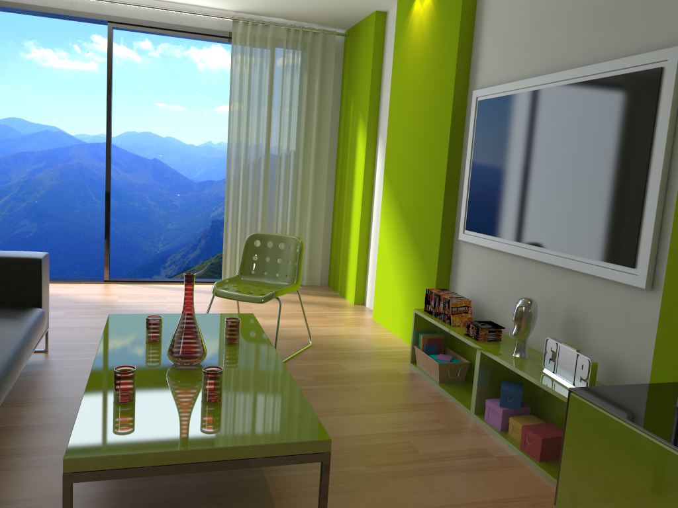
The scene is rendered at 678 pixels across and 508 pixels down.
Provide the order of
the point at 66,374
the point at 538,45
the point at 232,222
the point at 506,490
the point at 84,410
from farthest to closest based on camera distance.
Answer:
the point at 232,222, the point at 66,374, the point at 538,45, the point at 506,490, the point at 84,410

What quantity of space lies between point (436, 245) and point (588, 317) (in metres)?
1.37

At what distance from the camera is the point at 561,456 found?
6.28 feet

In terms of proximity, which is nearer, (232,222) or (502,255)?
(502,255)

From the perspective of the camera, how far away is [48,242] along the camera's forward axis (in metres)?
11.0

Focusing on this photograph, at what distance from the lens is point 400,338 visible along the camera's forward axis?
4.45 meters

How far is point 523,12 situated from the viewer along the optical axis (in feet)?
10.5

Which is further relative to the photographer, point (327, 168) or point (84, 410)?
point (327, 168)

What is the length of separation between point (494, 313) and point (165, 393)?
1969 mm

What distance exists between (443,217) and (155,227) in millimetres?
8950

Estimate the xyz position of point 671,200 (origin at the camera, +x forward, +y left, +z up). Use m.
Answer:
(2.26, -1.28, 0.21)

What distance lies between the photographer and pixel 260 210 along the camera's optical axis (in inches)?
231

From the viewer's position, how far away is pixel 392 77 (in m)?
4.73

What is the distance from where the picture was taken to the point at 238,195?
581cm

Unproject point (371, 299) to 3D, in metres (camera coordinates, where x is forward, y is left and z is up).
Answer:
(5.33, -0.30, -0.42)

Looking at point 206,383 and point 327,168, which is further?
point 327,168

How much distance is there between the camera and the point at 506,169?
3270mm

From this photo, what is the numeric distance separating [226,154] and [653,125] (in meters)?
10.2

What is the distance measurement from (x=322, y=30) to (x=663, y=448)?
201 inches

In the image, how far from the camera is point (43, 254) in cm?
342

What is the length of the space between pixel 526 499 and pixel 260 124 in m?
4.39

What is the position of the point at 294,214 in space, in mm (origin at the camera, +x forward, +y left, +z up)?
(6004, 457, 403)

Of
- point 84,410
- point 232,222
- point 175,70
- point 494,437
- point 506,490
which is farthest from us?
point 175,70
